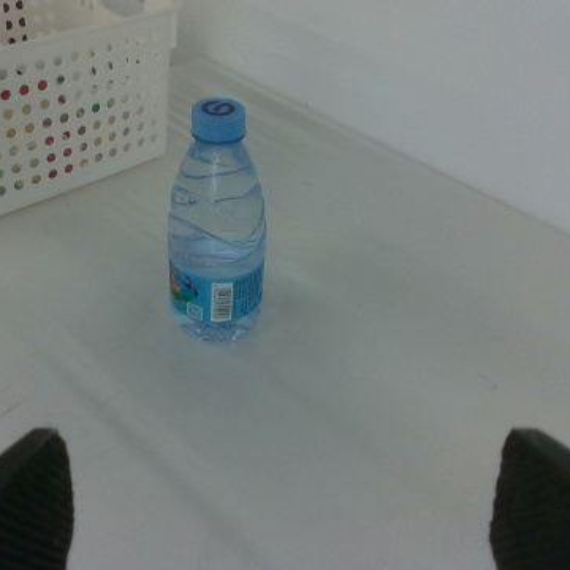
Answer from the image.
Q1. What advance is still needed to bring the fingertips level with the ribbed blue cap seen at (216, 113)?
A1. 32.0 centimeters

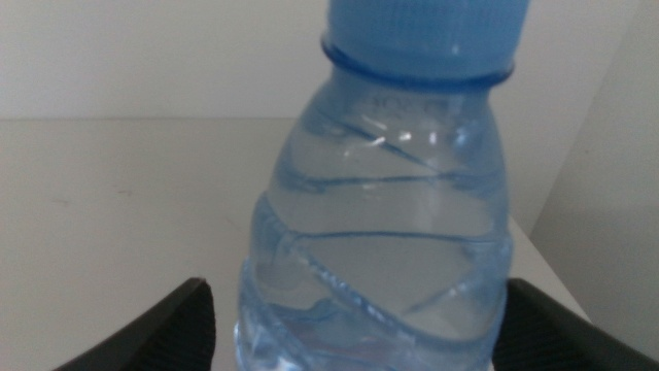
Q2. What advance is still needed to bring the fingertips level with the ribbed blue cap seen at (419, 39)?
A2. 26.0 centimeters

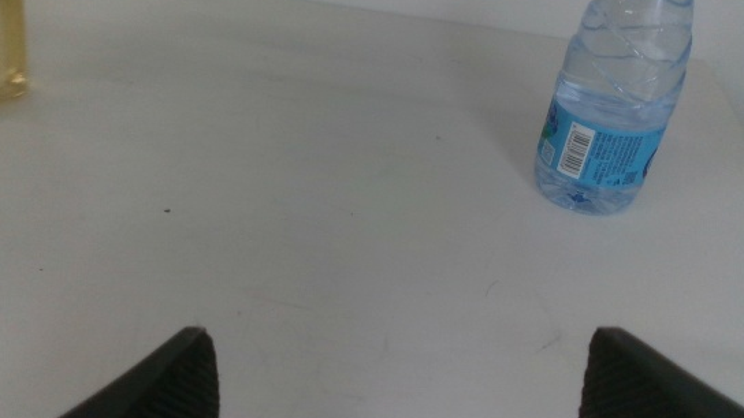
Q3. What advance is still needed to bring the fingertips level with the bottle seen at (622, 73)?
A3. 22.5 centimeters

